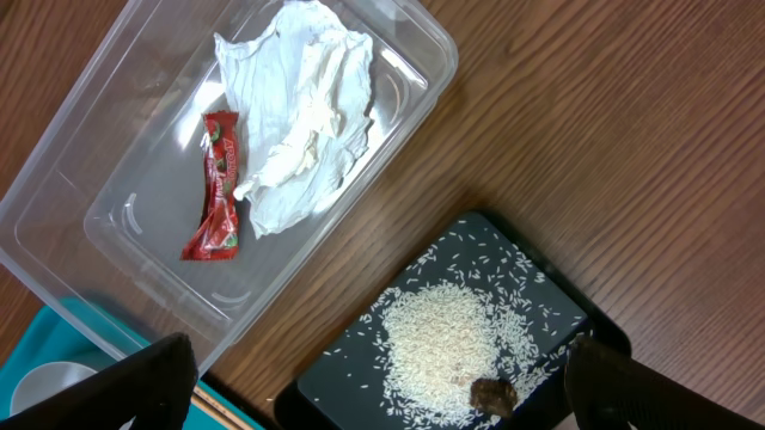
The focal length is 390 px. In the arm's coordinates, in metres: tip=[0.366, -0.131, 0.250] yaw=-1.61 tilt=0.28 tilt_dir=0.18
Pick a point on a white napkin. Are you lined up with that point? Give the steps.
White napkin: pixel (295, 72)
Spot straight below the gripper: (398, 208)
Gap right in the image ~ -0.088 m
Gap up in the image ~ 0.116 m
Image right, in the arm's axes = (cos(yaw), sin(yaw)) = (cos(-1.61), sin(-1.61)) = (-0.039, -0.999)
Image up, in the arm's axes = (-sin(yaw), cos(yaw)) = (0.999, -0.039)
Move = gap right * image right + gap up * image up = -0.088 * (-0.039, -0.999) + 0.116 * (0.999, -0.039) = (0.119, 0.083) m
Target = tip + move = (0.366, -0.131) + (0.119, 0.083) = (0.485, -0.048) m
Distance to move = sqrt(0.119**2 + 0.083**2) = 0.145 m
Lined up (within 0.02 m)? 0.145 >= 0.02, so no
